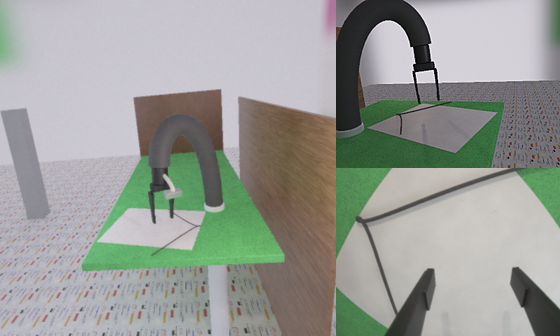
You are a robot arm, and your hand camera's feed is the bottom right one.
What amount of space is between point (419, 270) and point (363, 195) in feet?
0.376

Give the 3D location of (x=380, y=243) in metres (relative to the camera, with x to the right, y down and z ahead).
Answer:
(-0.082, -0.009, 0.184)

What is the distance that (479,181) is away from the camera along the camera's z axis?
0.481 feet

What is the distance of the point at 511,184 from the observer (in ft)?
0.490

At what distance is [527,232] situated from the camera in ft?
0.553

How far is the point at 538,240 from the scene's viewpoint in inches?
6.76

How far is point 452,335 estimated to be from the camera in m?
0.241

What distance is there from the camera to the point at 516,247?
6.94 inches

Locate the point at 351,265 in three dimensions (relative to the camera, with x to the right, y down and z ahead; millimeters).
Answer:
(-139, 23, 201)

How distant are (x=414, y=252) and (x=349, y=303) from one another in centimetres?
16.9

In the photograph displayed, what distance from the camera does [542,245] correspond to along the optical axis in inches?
6.85

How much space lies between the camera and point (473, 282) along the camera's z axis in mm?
197

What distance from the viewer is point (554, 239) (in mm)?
170

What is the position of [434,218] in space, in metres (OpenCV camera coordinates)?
(-0.015, -0.036, 0.169)
